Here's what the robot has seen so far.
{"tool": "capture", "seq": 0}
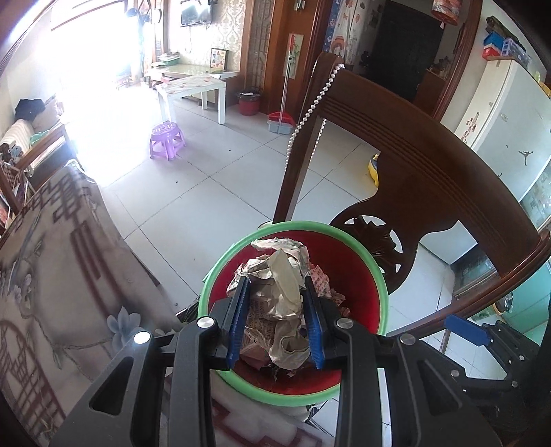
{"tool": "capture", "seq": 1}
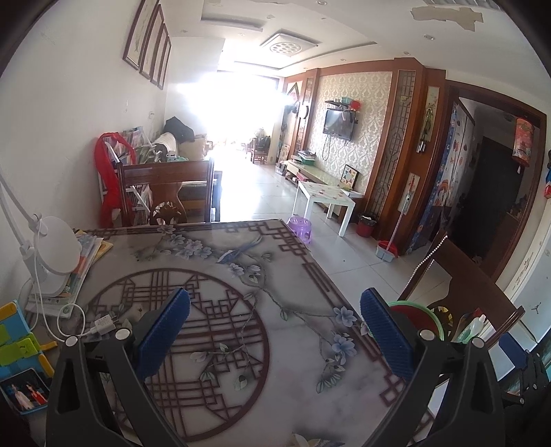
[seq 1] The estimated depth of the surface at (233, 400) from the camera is 11 inches.
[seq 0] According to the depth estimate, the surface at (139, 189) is 50 inches from the camera.
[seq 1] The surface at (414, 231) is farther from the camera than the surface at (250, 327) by 68 inches.
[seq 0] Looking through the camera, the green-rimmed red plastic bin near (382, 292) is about 10 inches away.
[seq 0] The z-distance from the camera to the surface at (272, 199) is 53 inches.
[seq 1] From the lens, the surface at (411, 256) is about 89 inches away.
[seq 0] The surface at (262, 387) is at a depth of 8 inches.
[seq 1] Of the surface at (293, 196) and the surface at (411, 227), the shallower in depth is the surface at (411, 227).
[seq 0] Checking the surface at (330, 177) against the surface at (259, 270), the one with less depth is the surface at (259, 270).
